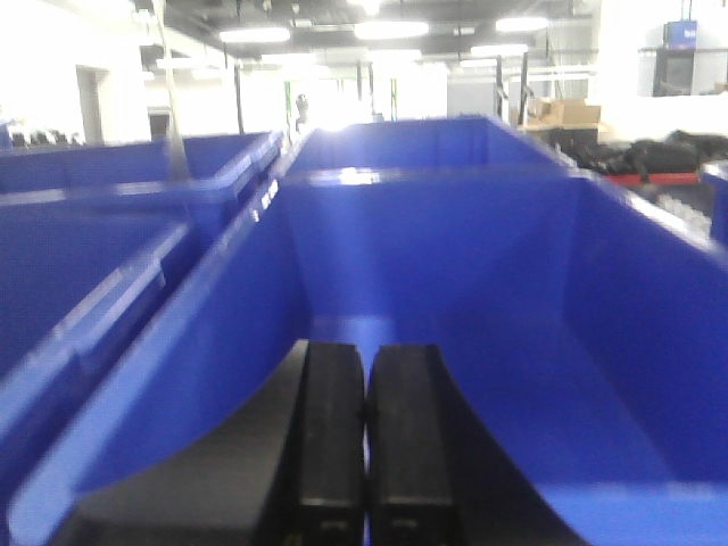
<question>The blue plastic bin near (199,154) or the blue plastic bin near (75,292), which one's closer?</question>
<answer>the blue plastic bin near (75,292)</answer>
